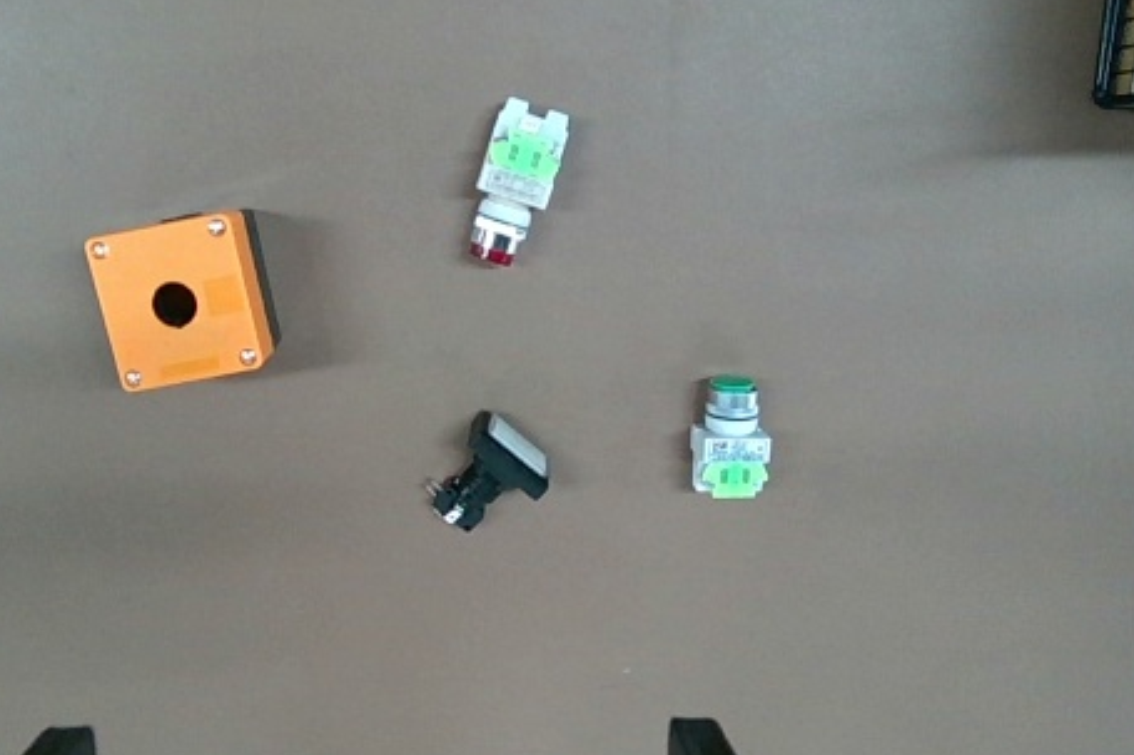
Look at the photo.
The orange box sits 46 centimetres from the camera.
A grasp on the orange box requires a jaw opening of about 8 centimetres.
